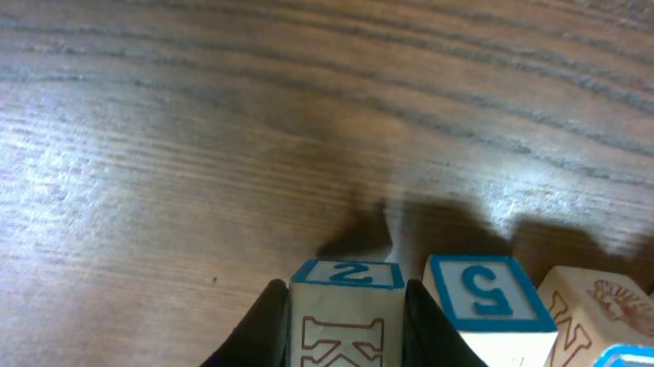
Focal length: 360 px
Side offset from my fingertips to the pale wooden block at (616, 333)? (Unit: inches) Roughly 3.0 inches right.
How far into the scene is the pale wooden block at (616, 333), counting from the camera? (Unit: inches) That's 3.8 inches.
